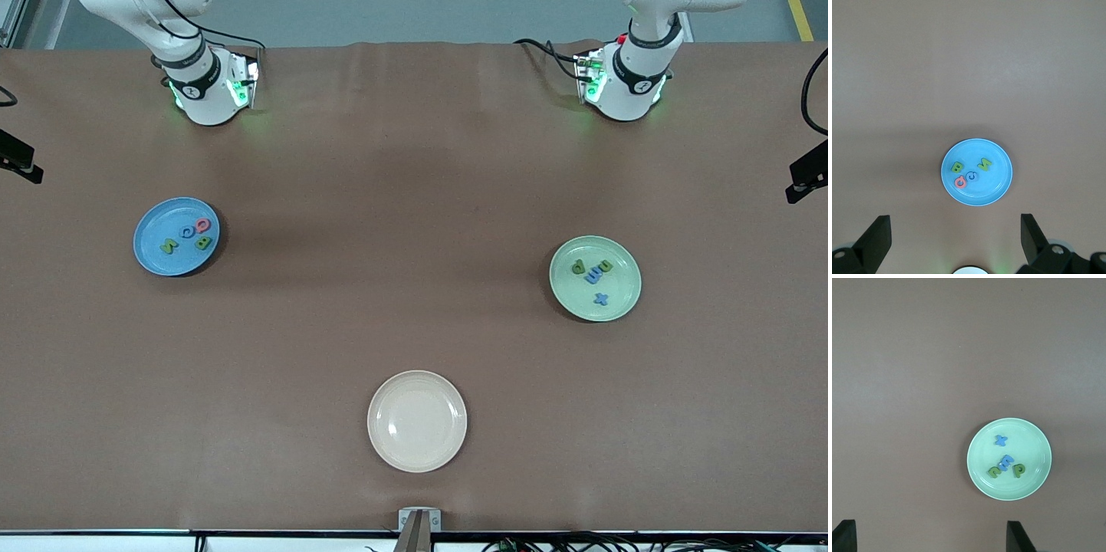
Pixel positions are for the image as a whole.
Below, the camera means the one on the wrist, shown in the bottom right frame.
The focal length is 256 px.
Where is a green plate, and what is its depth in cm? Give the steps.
Position in the image: (1031, 443)
Opposite edges: (971, 478), (1047, 440)
Apparent size = sqrt((1047 - 971)^2 + (478 - 440)^2) = 85 px
True size ≈ 20.1 cm
Depth = focal length * true size / apparent size = 256 * 20.1 / 85 = 60.5 cm
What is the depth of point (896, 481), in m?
0.64
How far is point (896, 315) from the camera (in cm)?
59.1
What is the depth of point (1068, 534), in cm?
65.1
